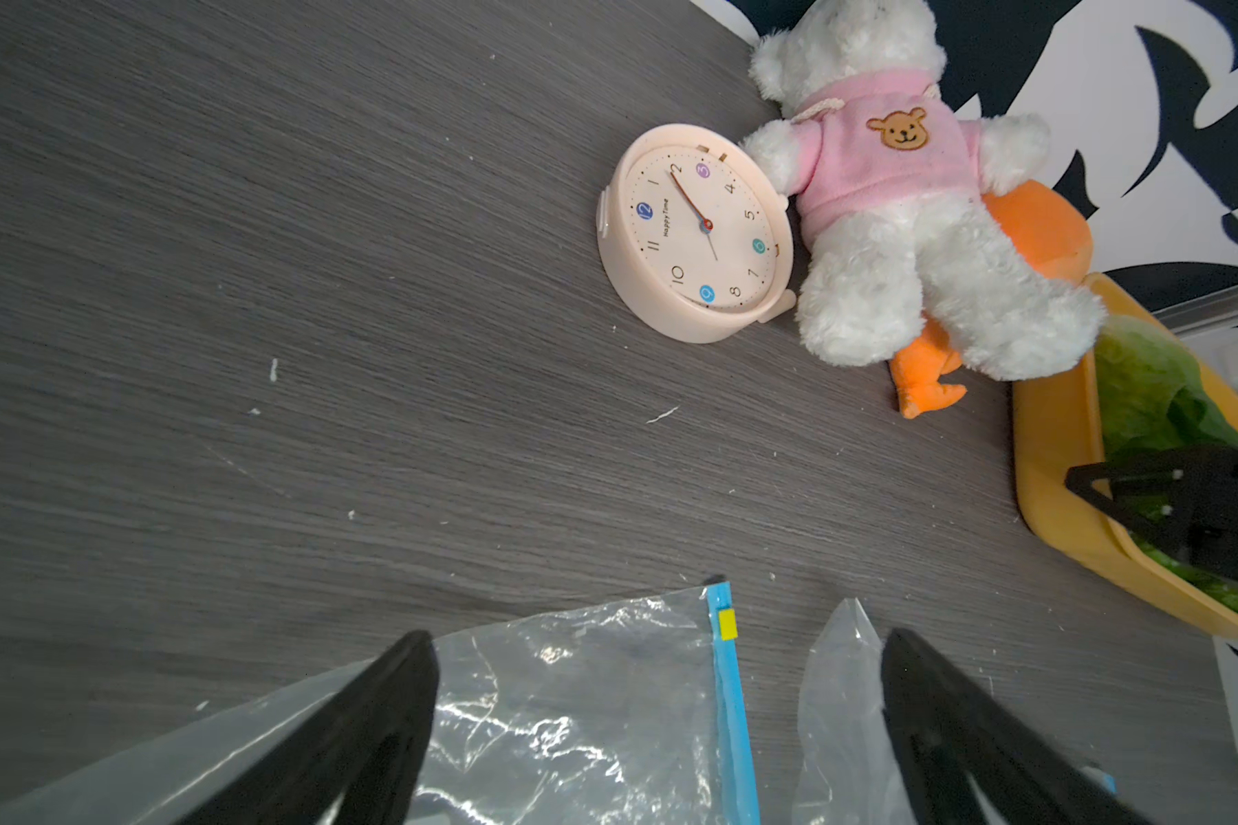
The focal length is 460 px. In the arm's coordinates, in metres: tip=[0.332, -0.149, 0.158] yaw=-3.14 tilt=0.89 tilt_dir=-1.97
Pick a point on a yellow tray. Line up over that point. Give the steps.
Yellow tray: pixel (1058, 414)
Where the gripper would land: (519, 607)
Gap right in the picture ≈ 0.404 m
Gap up in the picture ≈ 0.126 m
Picture right, in the arm's axes = (cos(yaw), sin(yaw)) = (cos(-3.14), sin(-3.14)) = (-1.000, -0.002)
Picture up, in the arm's axes = (-sin(yaw), cos(yaw)) = (0.002, -1.000)
Move = gap right × picture right + gap up × picture up = 0.404 × (-1.000, -0.002) + 0.126 × (0.002, -1.000) = (-0.404, -0.127) m
Goal = tip + move = (0.332, -0.149) + (-0.404, -0.127) = (-0.072, -0.276) m
Length of the move = √((-0.404)² + (-0.127)²) = 0.423 m
Lined up to begin with (within 0.02 m)? 0.423 ≥ 0.02, so no
